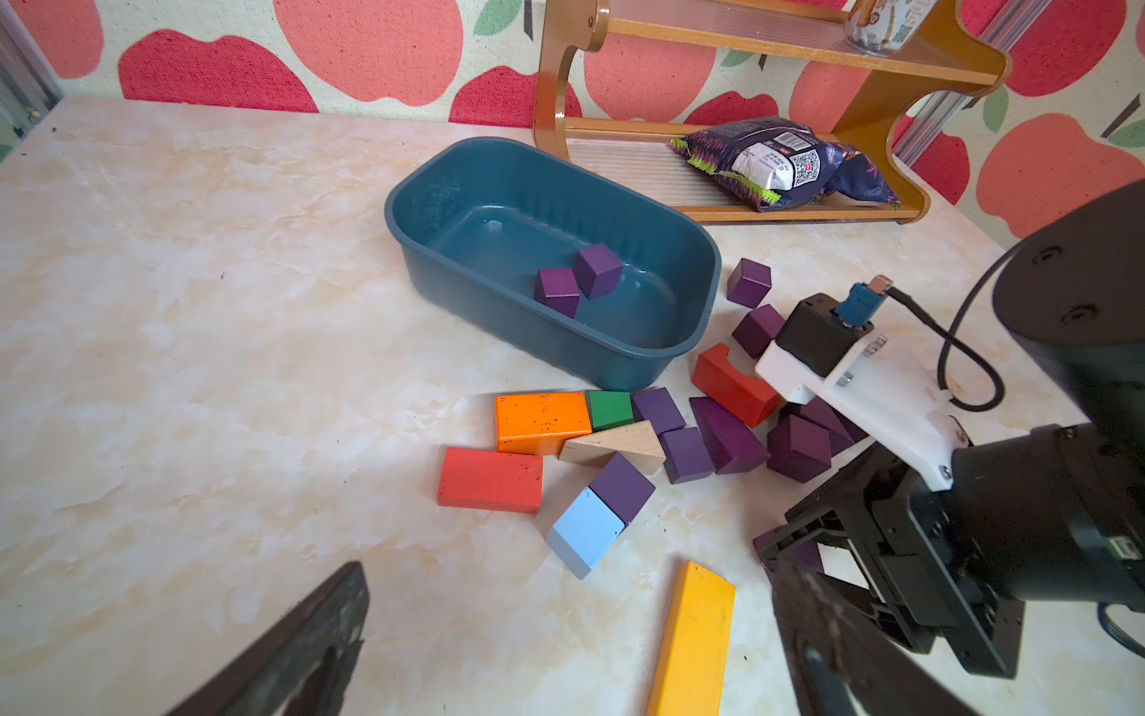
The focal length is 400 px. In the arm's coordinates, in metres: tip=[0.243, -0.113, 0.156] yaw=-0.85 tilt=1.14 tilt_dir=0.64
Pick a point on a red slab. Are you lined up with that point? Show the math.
Red slab: at (490, 479)
Spot straight below the gripper: (515, 635)
Gap right in the picture ≈ -0.022 m
Gap up in the picture ≈ 0.071 m
Picture right, in the arm's axes = (cos(yaw), sin(yaw)) = (cos(-0.85), sin(-0.85)) = (0.660, -0.751)
Picture up, in the arm's axes = (-sin(yaw), cos(yaw)) = (0.751, 0.660)
Move = gap right × picture right + gap up × picture up = -0.022 × (0.660, -0.751) + 0.071 × (0.751, 0.660) = (0.039, 0.063) m
Goal = tip + move = (0.243, -0.113) + (0.039, 0.063) = (0.282, -0.050) m
Length of the move = √(0.039² + 0.063²) = 0.074 m
Lined up (within 0.02 m)? 0.074 ≥ 0.02, so no
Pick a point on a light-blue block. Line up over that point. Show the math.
Light-blue block: at (585, 530)
Spot straight below the gripper: (515, 635)
Gap right in the picture ≈ 0.033 m
Gap up in the picture ≈ 0.043 m
Picture right, in the arm's axes = (cos(yaw), sin(yaw)) = (cos(-0.85), sin(-0.85)) = (0.660, -0.751)
Picture up, in the arm's axes = (-sin(yaw), cos(yaw)) = (0.751, 0.660)
Move = gap right × picture right + gap up × picture up = 0.033 × (0.660, -0.751) + 0.043 × (0.751, 0.660) = (0.054, 0.004) m
Goal = tip + move = (0.243, -0.113) + (0.054, 0.004) = (0.297, -0.109) m
Length of the move = √(0.054² + 0.004²) = 0.054 m
Lined up already (within 0.02 m)? 0.054 ≥ 0.02, so no
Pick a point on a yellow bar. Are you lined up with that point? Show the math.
Yellow bar: at (695, 639)
Spot straight below the gripper: (515, 635)
Gap right in the picture ≈ 0.094 m
Gap up in the picture ≈ -0.001 m
Picture right, in the arm's axes = (cos(yaw), sin(yaw)) = (cos(-0.85), sin(-0.85)) = (0.660, -0.751)
Picture up, in the arm's axes = (-sin(yaw), cos(yaw)) = (0.751, 0.660)
Move = gap right × picture right + gap up × picture up = 0.094 × (0.660, -0.751) + (-0.001) × (0.751, 0.660) = (0.061, -0.071) m
Goal = tip + move = (0.243, -0.113) + (0.061, -0.071) = (0.304, -0.184) m
Length of the move = √(0.061² + (-0.071)²) = 0.094 m
Lined up (within 0.02 m)? 0.094 ≥ 0.02, so no
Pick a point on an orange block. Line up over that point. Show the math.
Orange block: at (542, 421)
Spot straight below the gripper: (515, 635)
Gap right in the picture ≈ 0.006 m
Gap up in the picture ≈ 0.102 m
Picture right, in the arm's axes = (cos(yaw), sin(yaw)) = (cos(-0.85), sin(-0.85)) = (0.660, -0.751)
Picture up, in the arm's axes = (-sin(yaw), cos(yaw)) = (0.751, 0.660)
Move = gap right × picture right + gap up × picture up = 0.006 × (0.660, -0.751) + 0.102 × (0.751, 0.660) = (0.081, 0.063) m
Goal = tip + move = (0.243, -0.113) + (0.081, 0.063) = (0.324, -0.050) m
Length of the move = √(0.081² + 0.063²) = 0.103 m
Lined up already (within 0.02 m)? 0.103 ≥ 0.02, so no
